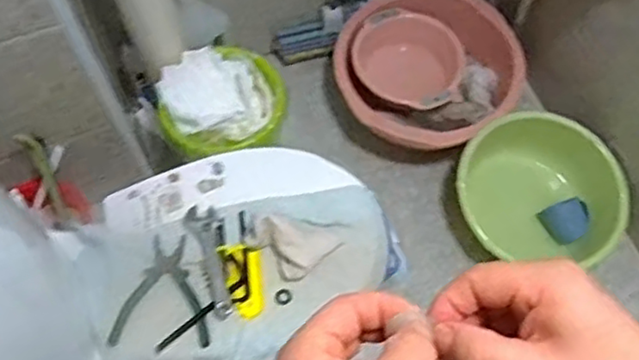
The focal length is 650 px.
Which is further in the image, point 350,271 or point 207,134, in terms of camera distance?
point 207,134

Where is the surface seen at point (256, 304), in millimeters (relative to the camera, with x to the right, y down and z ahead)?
(-93, 182, 958)

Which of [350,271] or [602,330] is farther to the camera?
[350,271]

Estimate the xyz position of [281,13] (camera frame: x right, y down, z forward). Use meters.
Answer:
(-0.086, -0.373, 1.467)

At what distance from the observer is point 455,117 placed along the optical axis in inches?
57.52

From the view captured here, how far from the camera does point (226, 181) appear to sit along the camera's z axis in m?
1.059

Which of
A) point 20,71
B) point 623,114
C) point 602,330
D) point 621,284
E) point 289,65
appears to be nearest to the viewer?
point 602,330

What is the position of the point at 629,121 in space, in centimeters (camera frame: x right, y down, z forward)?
(57.3, -10.9, 121.1)

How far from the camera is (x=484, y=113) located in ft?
4.722

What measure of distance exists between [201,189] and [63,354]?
0.313 meters

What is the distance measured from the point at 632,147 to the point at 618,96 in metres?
0.106

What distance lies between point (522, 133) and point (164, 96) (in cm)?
73.3

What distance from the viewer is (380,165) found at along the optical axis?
146.7cm

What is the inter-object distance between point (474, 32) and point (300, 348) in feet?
3.932

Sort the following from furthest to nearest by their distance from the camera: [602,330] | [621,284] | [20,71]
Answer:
[621,284] > [20,71] > [602,330]

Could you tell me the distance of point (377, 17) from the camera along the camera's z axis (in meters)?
1.455

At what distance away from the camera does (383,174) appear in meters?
1.458

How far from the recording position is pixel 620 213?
1.316 metres

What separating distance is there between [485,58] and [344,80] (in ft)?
1.014

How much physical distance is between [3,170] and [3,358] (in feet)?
1.619

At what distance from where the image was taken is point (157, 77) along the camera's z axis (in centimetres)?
129.3

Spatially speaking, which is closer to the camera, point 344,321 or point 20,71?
point 344,321

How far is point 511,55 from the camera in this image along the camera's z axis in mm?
1392
